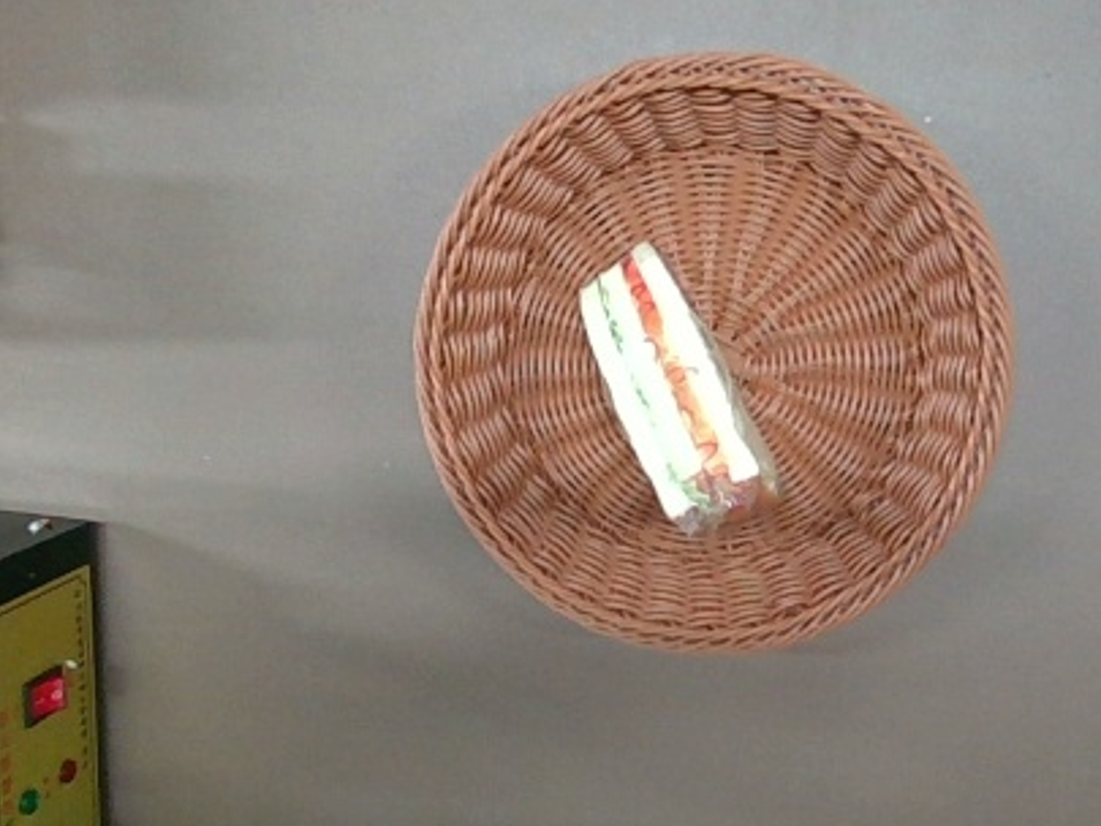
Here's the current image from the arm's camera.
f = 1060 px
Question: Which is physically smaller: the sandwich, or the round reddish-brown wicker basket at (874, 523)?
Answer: The sandwich

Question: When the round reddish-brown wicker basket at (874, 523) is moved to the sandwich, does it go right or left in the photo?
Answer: Left

